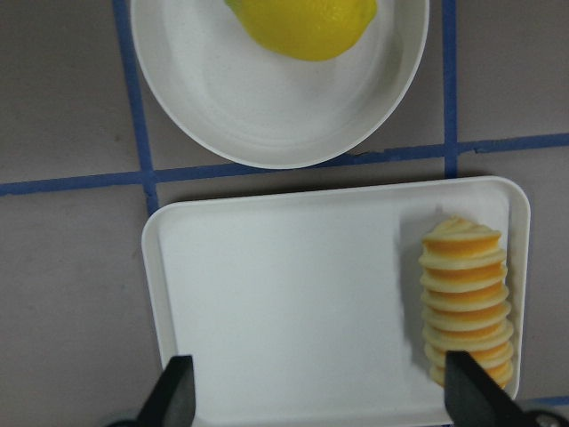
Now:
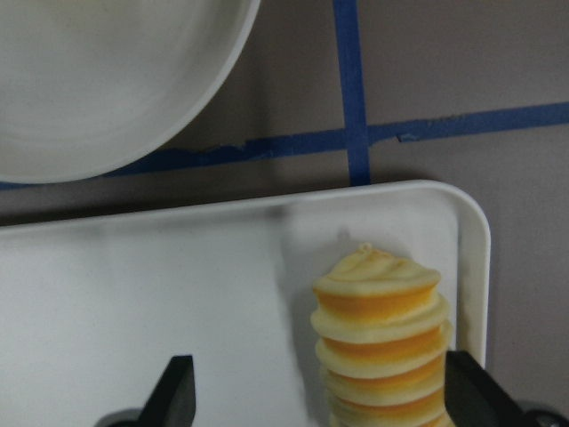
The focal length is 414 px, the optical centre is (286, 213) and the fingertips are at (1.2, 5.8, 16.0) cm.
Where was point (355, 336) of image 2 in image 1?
[452, 265]
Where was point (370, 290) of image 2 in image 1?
[463, 237]
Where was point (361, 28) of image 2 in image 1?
[458, 87]
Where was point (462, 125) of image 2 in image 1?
[514, 144]
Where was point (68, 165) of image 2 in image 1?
[292, 160]
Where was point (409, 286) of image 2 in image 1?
[486, 236]
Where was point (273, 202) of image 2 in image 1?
[401, 186]
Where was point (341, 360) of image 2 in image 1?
[441, 282]
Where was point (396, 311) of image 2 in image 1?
[478, 251]
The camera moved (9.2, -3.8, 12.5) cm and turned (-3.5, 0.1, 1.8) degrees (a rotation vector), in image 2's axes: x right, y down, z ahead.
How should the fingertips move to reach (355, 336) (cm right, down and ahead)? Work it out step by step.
Same point in image 1: (452, 265)
Lens distortion: small
Without the rotation = (452, 265) rotated by (3.5, -0.1, -1.8) degrees = (451, 234)
Shift in y = 234 - 336 = -102 px
Pixels from centre = 234 - 213 = 21 px
Depth = (focal length * move down - pixels from centre * move ahead) / shift = (414 * (-3.8) - 21 * 12.5) / (-102) = (-1573.2 - 262.5) / (-102) = -1835.7 / (-102) = 18.0 cm
Right of the camera = (x - centre x) * depth / focal length = (355 - 286) * 18.0 / 414 = 3.0 cm
Down from the camera = (y - centre y) * depth / focal length = (336 - 213) * 18.0 / 414 = 5.3 cm
From the fingertips = (right, down, depth) - fingertips = (3.0, 5.3, 18.0) - (1.2, 5.8, 16.0) = (1.8, -0.5, 2.0) cm
Would the fingertips close on that exact spot? no
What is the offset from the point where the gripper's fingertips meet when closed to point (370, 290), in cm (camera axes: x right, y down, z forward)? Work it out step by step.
Same point in image 1: (463, 237)
Lens distortion: small
Without the rotation = (463, 237) rotated by (3.5, -0.1, -1.8) degrees = (462, 206)
Shift in x = 462 - 370 = 92 px
Pixels from centre = 462 - 286 = 176 px
Depth = (focal length * move right - pixels from centre * move ahead) / shift = (414 * 9.2 - 176 * 12.5) / 92 = (3808.8 - 2200) / 92 = 1608.8 / 92 = 17.5 cm
Right of the camera = (x - centre x) * depth / focal length = (370 - 286) * 17.5 / 414 = 3.6 cm
Down from the camera = (y - centre y) * depth / focal length = (290 - 213) * 17.5 / 414 = 3.3 cm
From the fingertips = (right, down, depth) - fingertips = (3.6, 3.3, 17.5) - (1.2, 5.8, 16.0) = (2.4, -2.5, 1.5) cm
Would the fingertips close on that exact spot? no
